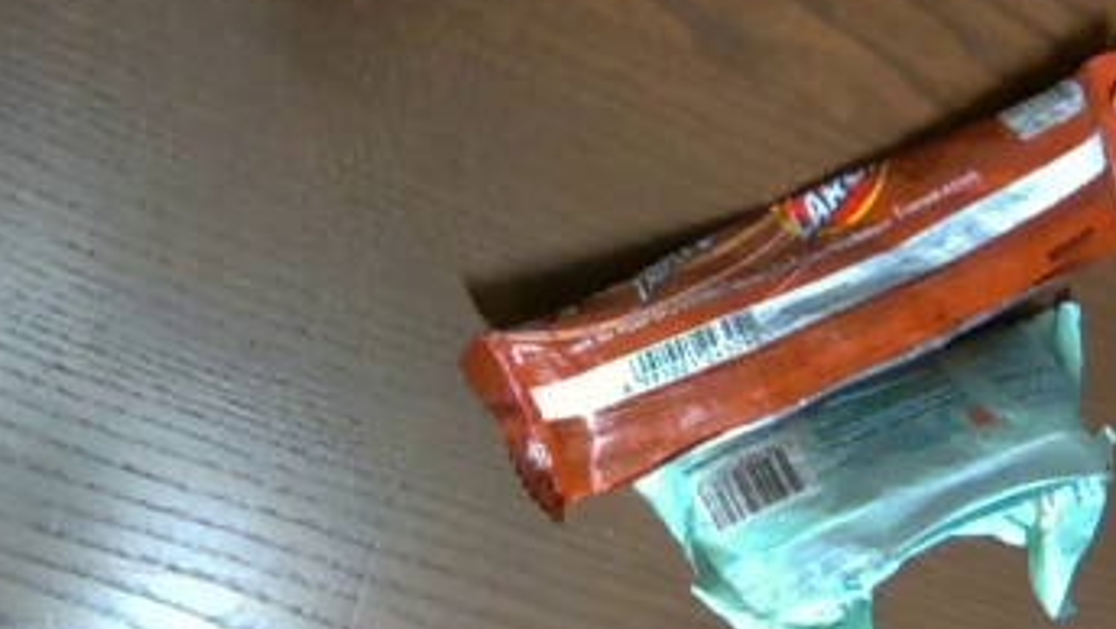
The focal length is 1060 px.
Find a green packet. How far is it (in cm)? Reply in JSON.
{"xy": [945, 452], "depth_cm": 24.4}
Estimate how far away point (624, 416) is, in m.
0.240
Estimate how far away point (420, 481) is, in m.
0.260
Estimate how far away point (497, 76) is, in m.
0.232
